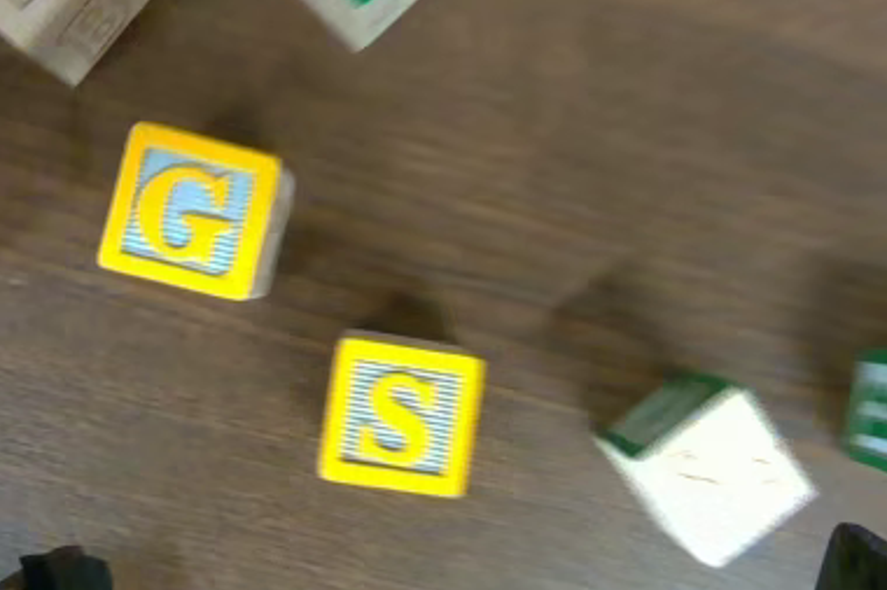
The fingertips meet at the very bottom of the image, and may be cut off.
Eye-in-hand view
**Question:** What's the left-right separation from the fingertips to the green block at pixel (883, 437)?
**Answer:** 113 mm to the right

**Question:** To get my fingers lined up with the yellow block at pixel (404, 383), which way and how far do I move sideways?
**Answer:** 7 mm to the left

**Question:** Along the approach direction, how far must the gripper still advance to reach the green block at pixel (883, 437)?
**Answer:** 87 mm

